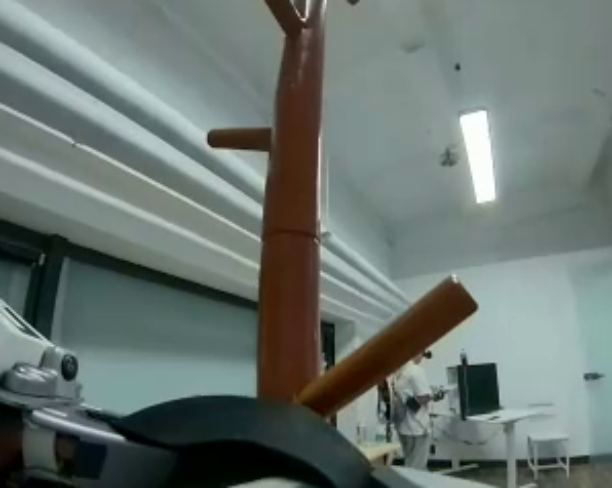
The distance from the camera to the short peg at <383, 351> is 11cm.
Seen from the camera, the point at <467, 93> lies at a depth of 248cm.
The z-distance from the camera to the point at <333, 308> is 285cm.
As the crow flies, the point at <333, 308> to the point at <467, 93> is 230cm.
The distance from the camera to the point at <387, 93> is 256cm.
